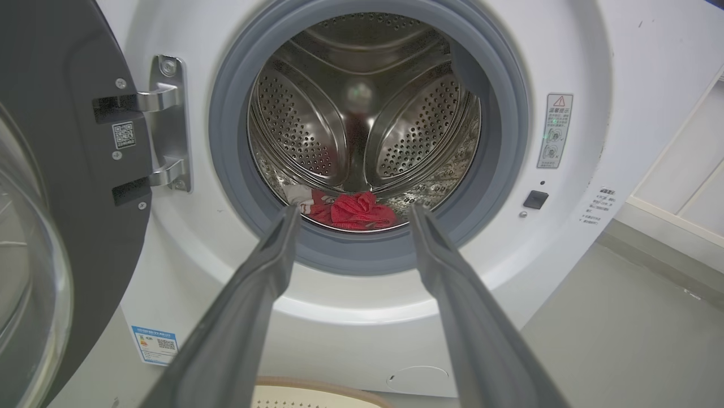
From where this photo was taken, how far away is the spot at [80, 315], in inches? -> The spot at [80, 315] sits about 9.5 inches away.
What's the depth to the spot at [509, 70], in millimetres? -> Roughly 261 millimetres from the viewpoint.
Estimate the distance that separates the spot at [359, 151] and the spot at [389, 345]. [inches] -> Estimated: 17.6 inches.
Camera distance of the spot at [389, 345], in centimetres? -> Approximately 45.6 centimetres.
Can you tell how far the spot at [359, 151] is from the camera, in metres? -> 0.713 metres or so.
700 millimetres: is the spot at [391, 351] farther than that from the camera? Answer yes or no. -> no
